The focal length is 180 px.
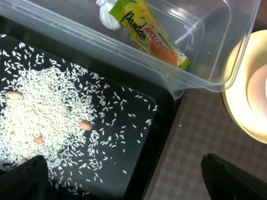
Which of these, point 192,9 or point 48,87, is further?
point 192,9

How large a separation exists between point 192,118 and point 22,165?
0.253 m

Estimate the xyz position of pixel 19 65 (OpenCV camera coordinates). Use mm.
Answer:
(-156, -48, 236)

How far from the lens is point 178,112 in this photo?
0.281 meters

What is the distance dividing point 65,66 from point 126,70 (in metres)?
0.090

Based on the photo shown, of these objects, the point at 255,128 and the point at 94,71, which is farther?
the point at 255,128

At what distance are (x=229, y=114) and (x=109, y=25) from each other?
9.20 inches

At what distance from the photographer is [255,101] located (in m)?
0.291

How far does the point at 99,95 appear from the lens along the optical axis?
0.257 metres

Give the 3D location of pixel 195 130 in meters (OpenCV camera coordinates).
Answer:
(0.097, 0.048, 0.286)

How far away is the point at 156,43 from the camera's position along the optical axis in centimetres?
26.0

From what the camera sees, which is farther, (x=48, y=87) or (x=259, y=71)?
(x=259, y=71)

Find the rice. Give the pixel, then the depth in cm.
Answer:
(36, 111), 23.7 cm

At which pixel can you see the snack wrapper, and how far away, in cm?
[153,33], 24.9 cm

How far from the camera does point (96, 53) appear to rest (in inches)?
8.10

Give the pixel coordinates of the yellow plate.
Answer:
(236, 89)

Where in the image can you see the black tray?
[164,130]

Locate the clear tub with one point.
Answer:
(222, 62)

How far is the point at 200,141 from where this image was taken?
11.28 inches

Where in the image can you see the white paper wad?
(107, 14)

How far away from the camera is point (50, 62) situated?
9.67 inches

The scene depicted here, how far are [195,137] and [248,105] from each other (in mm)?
106

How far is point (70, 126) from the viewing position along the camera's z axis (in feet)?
0.805
